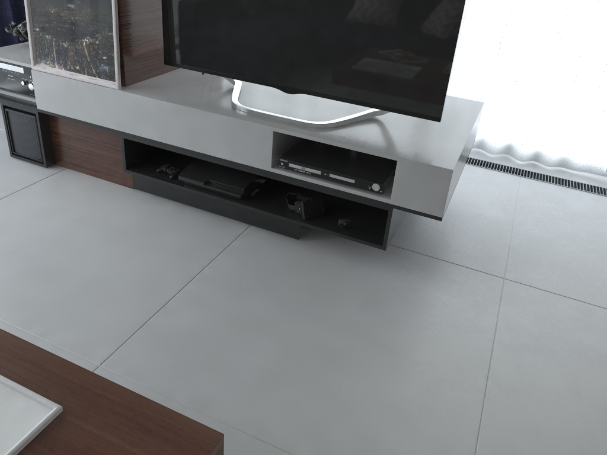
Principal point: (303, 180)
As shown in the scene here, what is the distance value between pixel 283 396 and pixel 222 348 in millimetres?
260

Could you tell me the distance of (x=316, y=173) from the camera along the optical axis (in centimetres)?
199

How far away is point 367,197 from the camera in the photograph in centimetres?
193

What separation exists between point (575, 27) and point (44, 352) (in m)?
2.88

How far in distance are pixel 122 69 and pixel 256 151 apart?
2.36 ft

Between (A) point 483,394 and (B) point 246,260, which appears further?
(B) point 246,260

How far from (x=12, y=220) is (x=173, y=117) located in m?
0.80

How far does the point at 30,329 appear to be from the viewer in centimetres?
165

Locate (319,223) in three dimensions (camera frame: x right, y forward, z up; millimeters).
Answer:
(63, 2103, -170)

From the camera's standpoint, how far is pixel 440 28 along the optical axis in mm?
1795

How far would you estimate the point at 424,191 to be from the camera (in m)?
1.83

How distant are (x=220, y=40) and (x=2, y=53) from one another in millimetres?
1226

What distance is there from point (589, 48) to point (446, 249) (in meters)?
1.46

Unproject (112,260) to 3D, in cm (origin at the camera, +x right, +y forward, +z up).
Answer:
(-73, 199, -31)

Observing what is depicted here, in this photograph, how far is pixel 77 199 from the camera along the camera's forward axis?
237 cm

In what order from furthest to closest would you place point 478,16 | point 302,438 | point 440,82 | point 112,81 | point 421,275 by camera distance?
point 478,16
point 112,81
point 421,275
point 440,82
point 302,438

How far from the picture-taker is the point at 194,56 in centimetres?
225

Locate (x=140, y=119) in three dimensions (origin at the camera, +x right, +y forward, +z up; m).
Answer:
(-0.69, 2.23, 0.26)

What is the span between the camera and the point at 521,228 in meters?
2.45

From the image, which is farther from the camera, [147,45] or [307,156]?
[147,45]

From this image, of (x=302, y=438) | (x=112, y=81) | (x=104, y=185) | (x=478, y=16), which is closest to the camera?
(x=302, y=438)

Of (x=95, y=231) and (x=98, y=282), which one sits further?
(x=95, y=231)

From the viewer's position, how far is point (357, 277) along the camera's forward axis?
2016 millimetres
